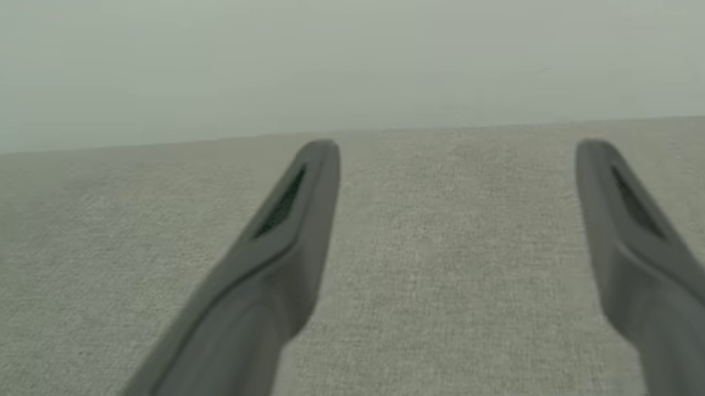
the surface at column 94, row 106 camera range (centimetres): 84.3
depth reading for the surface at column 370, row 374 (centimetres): 28.1
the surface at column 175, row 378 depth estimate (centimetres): 7.2
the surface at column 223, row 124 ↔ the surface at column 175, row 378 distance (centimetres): 74.5
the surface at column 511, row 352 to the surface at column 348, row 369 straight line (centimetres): 7.4
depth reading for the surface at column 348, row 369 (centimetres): 28.6
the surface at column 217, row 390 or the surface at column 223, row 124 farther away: surface at column 223, row 124
